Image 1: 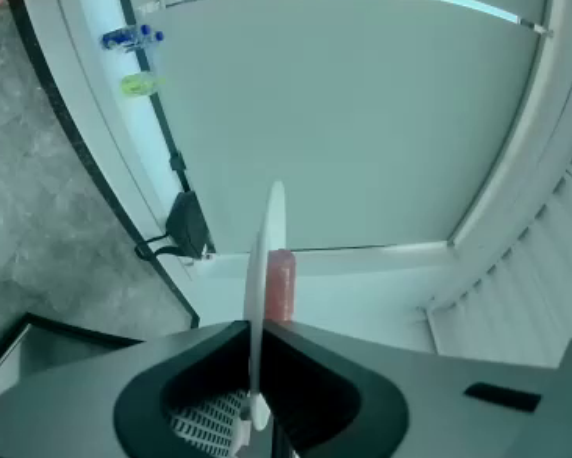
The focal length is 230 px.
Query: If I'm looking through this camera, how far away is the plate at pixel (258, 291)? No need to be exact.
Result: 102 millimetres.
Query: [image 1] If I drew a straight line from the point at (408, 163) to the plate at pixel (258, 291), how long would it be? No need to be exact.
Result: 1554 millimetres.
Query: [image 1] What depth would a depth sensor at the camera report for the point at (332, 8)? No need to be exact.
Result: 752 millimetres.
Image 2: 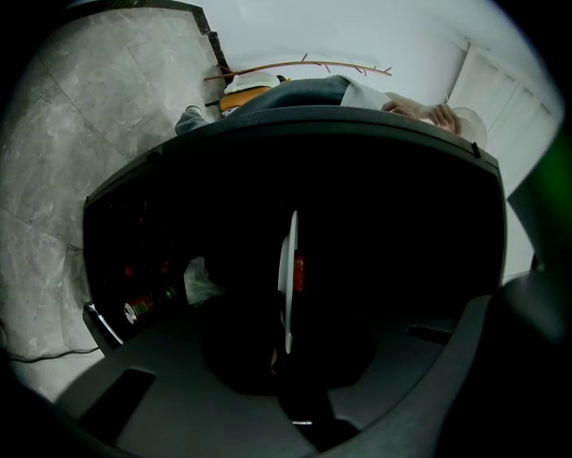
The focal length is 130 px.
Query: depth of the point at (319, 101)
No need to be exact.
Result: 278 millimetres.
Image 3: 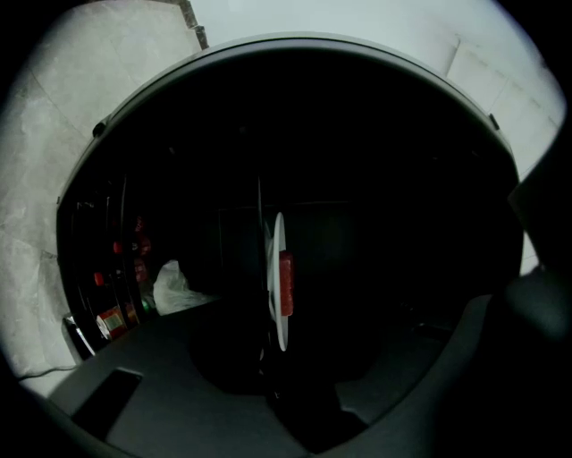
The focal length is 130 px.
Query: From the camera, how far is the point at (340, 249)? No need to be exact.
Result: 297 millimetres.
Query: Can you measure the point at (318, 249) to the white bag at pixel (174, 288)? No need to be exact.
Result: 343 millimetres.
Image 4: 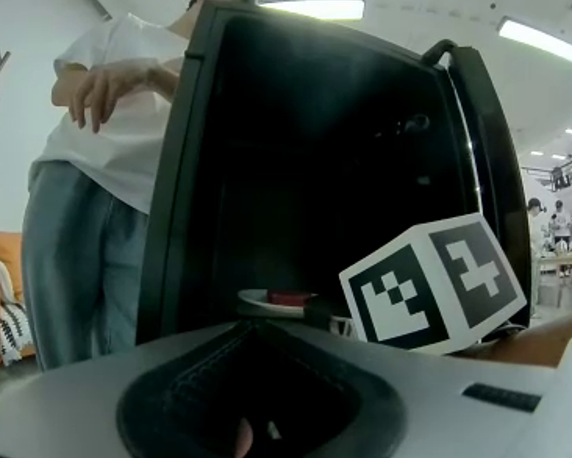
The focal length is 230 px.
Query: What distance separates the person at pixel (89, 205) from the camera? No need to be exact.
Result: 328 millimetres.
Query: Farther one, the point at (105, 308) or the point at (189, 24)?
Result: The point at (189, 24).
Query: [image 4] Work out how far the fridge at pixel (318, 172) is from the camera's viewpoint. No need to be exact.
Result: 503 millimetres.
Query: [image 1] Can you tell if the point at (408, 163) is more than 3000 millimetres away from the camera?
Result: No.
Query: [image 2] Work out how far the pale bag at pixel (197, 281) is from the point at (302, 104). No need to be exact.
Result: 547 millimetres.
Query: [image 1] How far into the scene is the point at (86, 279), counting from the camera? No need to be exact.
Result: 1004 millimetres.
